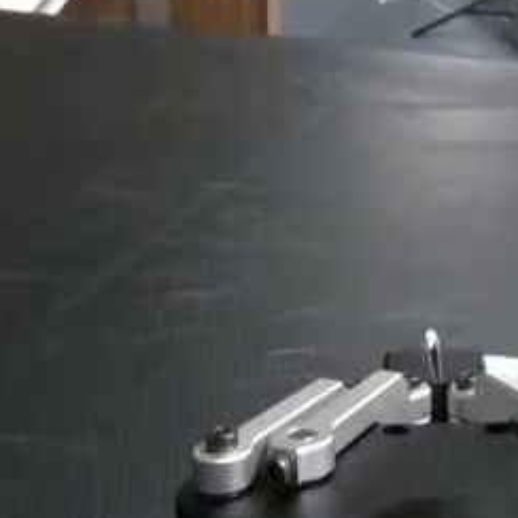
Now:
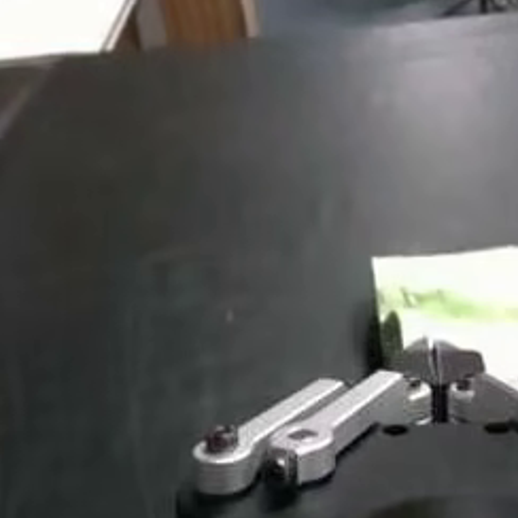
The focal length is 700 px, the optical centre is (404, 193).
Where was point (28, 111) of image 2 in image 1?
out of view
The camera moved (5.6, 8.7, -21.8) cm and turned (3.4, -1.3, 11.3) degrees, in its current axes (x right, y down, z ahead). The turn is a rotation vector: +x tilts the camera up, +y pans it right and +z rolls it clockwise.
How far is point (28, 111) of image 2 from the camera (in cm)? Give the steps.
Match in image 1: out of view, so can't triangulate
Depth ≈ 51.1 cm
